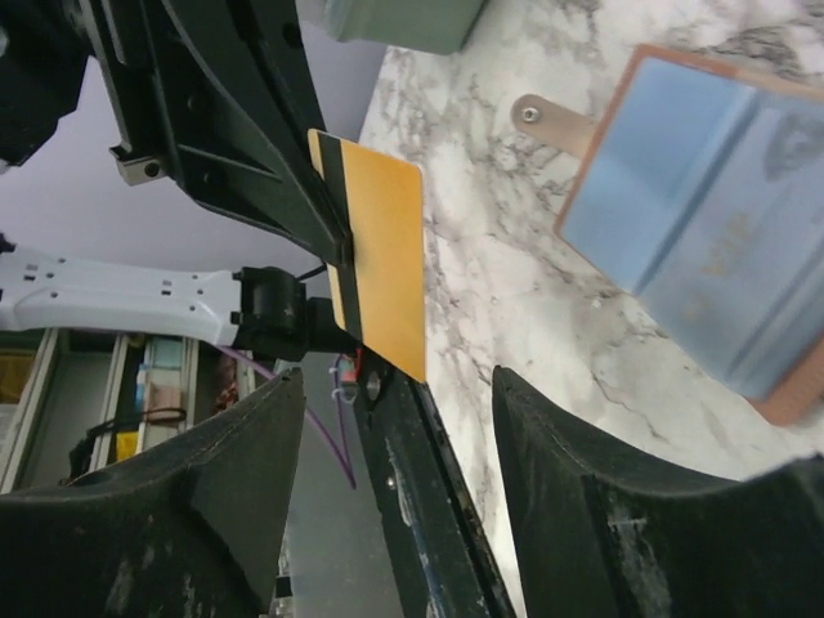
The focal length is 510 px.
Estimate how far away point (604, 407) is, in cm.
26.0
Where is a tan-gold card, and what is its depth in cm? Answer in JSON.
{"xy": [380, 252], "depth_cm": 16.6}
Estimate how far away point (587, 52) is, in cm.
29.3
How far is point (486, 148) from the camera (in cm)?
38.7
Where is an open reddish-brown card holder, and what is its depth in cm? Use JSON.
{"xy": [565, 126], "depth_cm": 28.8}
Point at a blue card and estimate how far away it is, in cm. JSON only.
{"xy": [681, 195], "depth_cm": 21.8}
